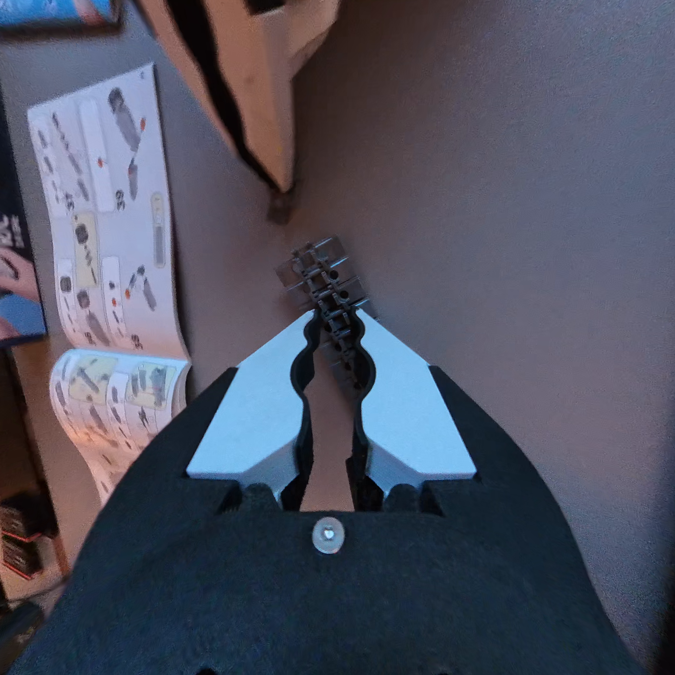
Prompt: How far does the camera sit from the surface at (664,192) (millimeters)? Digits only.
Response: 109

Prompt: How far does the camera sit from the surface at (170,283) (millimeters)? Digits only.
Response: 188

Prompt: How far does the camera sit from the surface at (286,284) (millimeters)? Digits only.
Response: 154

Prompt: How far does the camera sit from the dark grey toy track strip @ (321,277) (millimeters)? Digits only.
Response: 149

